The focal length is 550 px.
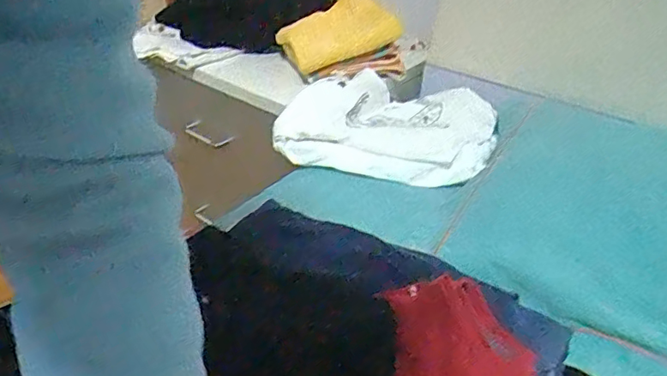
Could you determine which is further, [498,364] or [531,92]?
[531,92]

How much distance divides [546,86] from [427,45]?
0.304m

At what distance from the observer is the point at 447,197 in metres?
0.703

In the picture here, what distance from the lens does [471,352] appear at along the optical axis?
411 millimetres

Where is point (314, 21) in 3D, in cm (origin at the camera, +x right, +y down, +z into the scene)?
(-3.6, -30.9, 102.2)

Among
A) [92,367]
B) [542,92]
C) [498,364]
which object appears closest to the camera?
[92,367]

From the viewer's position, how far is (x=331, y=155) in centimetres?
77.7

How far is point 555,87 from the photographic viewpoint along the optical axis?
78.3 centimetres

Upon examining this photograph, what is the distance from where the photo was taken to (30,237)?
0.247 metres

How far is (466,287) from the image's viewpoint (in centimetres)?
42.8

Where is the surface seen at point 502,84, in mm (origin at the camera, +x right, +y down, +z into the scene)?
(286, -174, 926)

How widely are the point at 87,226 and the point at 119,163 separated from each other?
3.1 cm

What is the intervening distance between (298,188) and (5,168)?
51.3cm

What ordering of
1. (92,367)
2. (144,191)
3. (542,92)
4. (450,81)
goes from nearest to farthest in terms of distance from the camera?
1. (92,367)
2. (144,191)
3. (542,92)
4. (450,81)

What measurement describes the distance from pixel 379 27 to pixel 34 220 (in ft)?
2.648

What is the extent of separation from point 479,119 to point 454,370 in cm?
53.8

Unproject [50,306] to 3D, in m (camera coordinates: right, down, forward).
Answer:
(-0.124, 0.052, 0.241)

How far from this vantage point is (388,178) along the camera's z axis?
2.471 ft

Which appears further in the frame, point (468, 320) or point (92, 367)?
point (468, 320)

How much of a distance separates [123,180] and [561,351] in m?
0.395

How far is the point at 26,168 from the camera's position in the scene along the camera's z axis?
247 mm

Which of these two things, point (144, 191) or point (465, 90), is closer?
point (144, 191)

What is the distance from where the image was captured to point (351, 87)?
90.8cm
